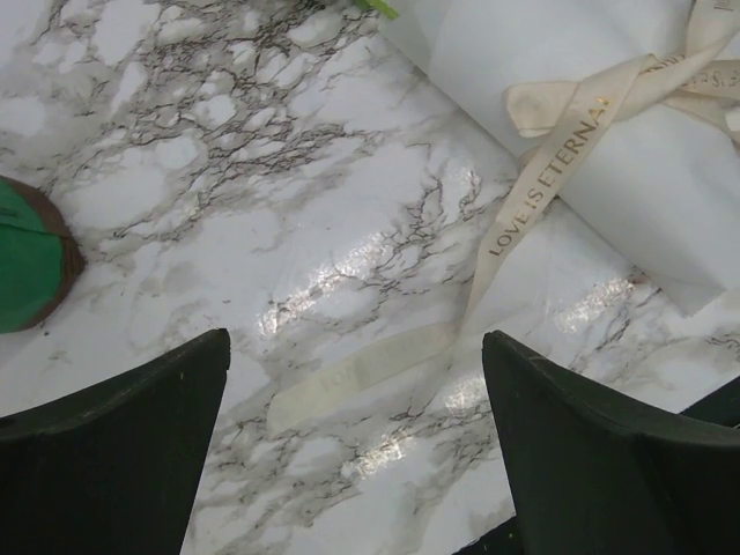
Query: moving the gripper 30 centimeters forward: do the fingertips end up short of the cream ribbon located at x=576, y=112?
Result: No
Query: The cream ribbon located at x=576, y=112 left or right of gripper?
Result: Right
